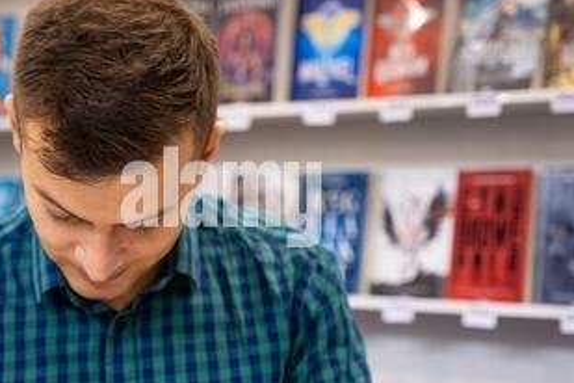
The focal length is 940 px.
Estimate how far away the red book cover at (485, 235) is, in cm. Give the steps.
Opposite edges: (496, 169), (485, 301)
Real span ~ 35.9 cm
Apparent span = sqrt((496 - 485)**2 + (301 - 169)**2) = 132 px
Depth = focal length * real span / apparent span = 940 * 35.9 / 132 = 255.7 cm
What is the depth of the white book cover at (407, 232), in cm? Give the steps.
Opposite edges: (416, 168), (408, 296)
Real span ~ 36.5 cm
Apparent span = sqrt((416 - 408)**2 + (296 - 168)**2) = 128 px
Depth = focal length * real span / apparent span = 940 * 36.5 / 128 = 268.0 cm
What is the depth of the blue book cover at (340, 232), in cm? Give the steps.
Opposite edges: (356, 171), (348, 292)
Real span ~ 35.7 cm
Apparent span = sqrt((356 - 348)**2 + (292 - 171)**2) = 121 px
Depth = focal length * real span / apparent span = 940 * 35.7 / 121 = 277.3 cm
